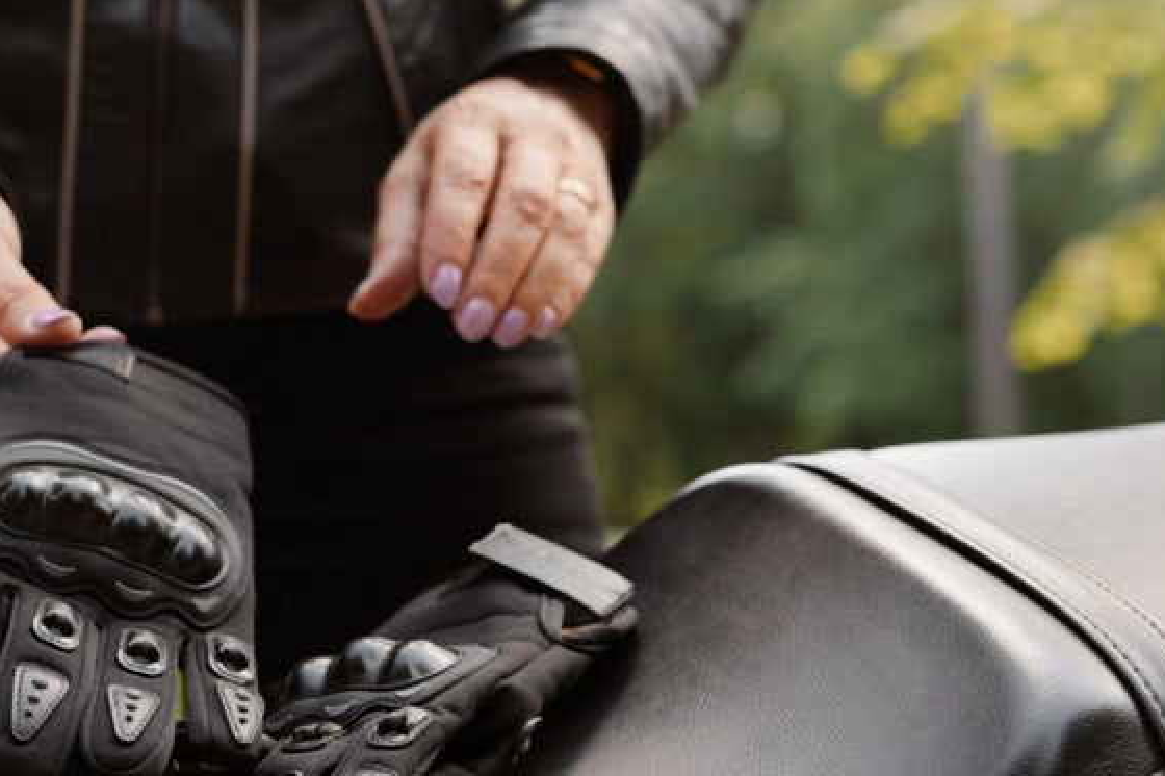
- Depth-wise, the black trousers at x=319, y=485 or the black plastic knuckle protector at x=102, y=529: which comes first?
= black plastic knuckle protector
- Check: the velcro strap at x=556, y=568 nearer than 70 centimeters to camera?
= No
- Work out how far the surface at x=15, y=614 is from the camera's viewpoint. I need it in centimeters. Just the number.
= 93.7
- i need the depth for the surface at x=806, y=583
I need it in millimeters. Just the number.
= 1015
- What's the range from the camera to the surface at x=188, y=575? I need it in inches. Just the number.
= 37.9
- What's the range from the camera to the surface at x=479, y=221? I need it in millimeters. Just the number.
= 1123
